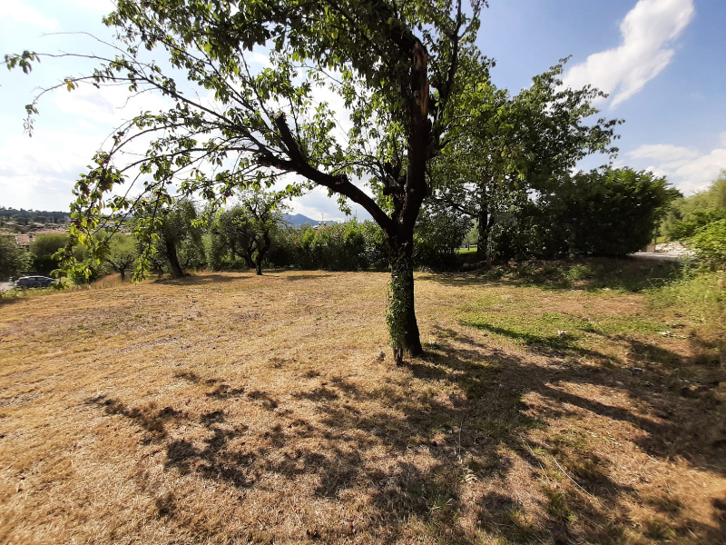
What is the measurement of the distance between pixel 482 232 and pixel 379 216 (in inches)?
464

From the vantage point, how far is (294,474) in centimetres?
241

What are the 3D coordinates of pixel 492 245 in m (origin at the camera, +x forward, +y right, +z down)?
(13.80, 6.20, -1.28)

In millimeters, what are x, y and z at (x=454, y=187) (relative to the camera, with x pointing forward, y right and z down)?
(13492, 4274, -3976)

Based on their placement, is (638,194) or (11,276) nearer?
(638,194)

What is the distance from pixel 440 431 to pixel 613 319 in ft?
17.2

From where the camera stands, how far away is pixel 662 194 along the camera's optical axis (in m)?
9.15

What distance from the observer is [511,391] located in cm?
356

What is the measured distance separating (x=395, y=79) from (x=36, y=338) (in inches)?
335

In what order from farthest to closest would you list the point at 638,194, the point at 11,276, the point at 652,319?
the point at 11,276 > the point at 638,194 > the point at 652,319

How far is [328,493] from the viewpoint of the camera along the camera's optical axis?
2205 millimetres

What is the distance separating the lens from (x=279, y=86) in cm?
451

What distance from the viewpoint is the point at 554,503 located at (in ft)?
6.68

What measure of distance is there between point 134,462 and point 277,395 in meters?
1.48

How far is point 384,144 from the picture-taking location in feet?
17.7

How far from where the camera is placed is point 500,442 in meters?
2.69

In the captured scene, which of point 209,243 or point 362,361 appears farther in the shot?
point 209,243

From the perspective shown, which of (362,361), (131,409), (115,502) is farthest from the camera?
(362,361)

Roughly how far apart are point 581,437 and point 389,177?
14.1ft

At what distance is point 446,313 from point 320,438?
203 inches

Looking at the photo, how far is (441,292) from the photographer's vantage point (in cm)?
1016

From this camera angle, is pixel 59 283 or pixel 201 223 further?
pixel 201 223

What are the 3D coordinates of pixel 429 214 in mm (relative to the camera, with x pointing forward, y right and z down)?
(14547, 3370, -2911)
